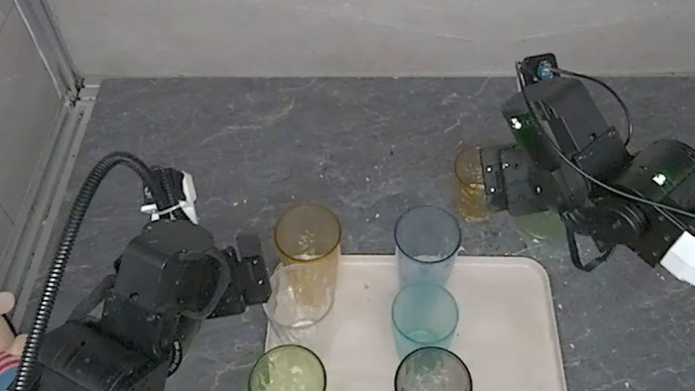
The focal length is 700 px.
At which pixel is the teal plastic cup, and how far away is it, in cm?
(416, 322), 91.6 cm
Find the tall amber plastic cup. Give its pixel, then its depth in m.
(307, 260), 0.852 m
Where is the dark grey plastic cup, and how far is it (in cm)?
(434, 385), 71.6 cm
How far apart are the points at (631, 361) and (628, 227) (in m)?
0.499
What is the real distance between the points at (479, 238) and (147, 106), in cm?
60.4
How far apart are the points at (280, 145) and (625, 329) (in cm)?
58.4
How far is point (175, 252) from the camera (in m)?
0.525
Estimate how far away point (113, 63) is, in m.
1.242
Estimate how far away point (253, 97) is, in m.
1.222
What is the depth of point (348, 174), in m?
1.112
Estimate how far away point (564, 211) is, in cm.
57.1
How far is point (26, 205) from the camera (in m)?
1.133
